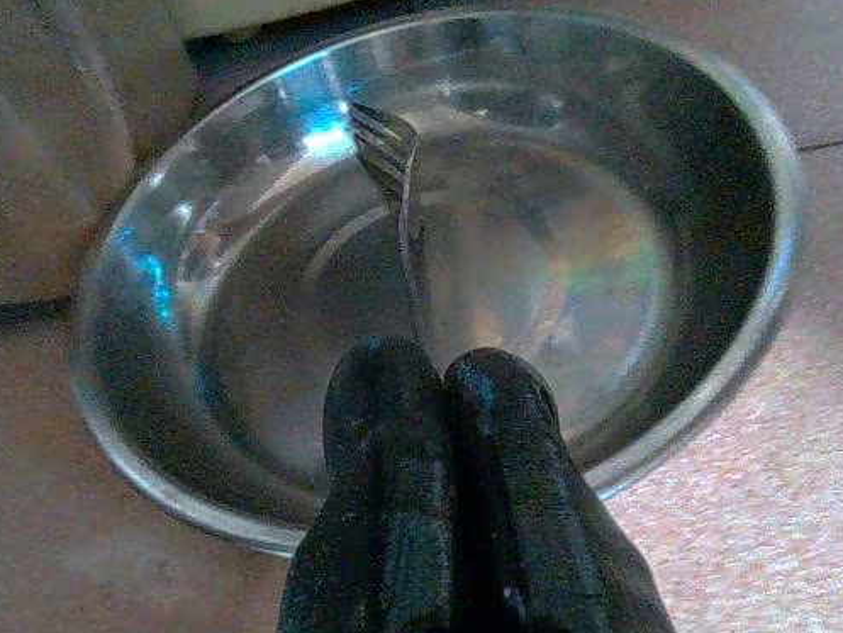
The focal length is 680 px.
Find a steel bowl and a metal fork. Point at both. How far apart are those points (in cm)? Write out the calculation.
Steel bowl: pixel (665, 228), depth: about 17.3 cm
Metal fork: pixel (390, 177), depth: about 20.5 cm
Gap across the image: about 7.4 cm
Depth gap = 20.5 - 17.3 = 3.2 cm
Total distance = sqrt(gap across the image^2 + depth gap^2) = sqrt(7.4^2 + 3.2^2) = 8.1 cm
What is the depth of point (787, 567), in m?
0.124
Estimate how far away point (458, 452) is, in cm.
7.9
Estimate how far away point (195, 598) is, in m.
0.148
